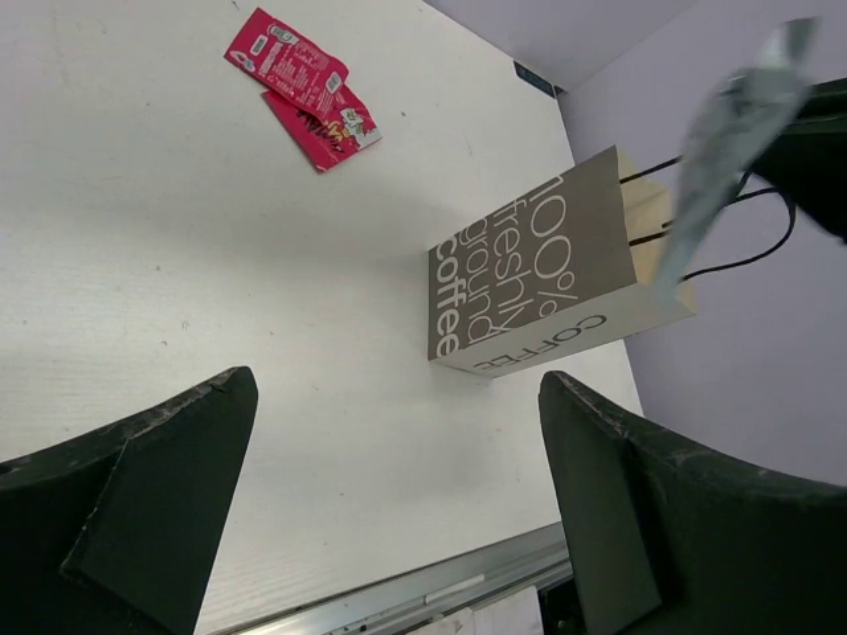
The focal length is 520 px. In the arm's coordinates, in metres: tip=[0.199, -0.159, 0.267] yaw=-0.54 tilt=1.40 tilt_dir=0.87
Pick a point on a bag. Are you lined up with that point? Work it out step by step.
Bag: at (539, 283)
Spot straight below the gripper: (135, 482)
Gap right in the picture ≈ 0.233 m
Gap up in the picture ≈ 0.166 m
Picture right, in the arm's axes = (cos(yaw), sin(yaw)) = (cos(-0.54), sin(-0.54)) = (0.858, -0.514)
Picture up, in the arm's axes = (-sin(yaw), cos(yaw)) = (0.514, 0.858)
Move = gap right · picture right + gap up · picture up = 0.233 · (0.858, -0.514) + 0.166 · (0.514, 0.858) = (0.285, 0.023) m
New position = tip + move = (0.199, -0.159) + (0.285, 0.023) = (0.484, -0.136) m
Length of the move = √(0.285² + 0.023²) = 0.286 m
Lined up (within 0.02 m)? 0.286 ≥ 0.02, so no
